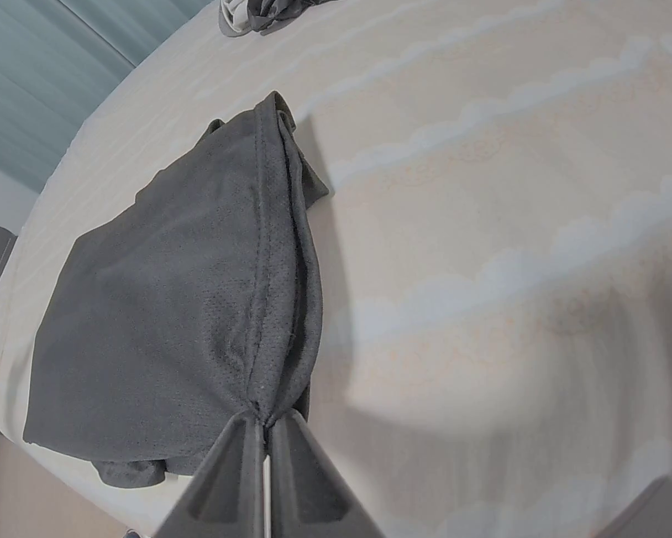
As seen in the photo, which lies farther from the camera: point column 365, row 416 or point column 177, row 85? Point column 177, row 85.
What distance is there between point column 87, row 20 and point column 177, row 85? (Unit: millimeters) 1444 mm.
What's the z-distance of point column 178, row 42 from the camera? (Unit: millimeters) 616 mm.
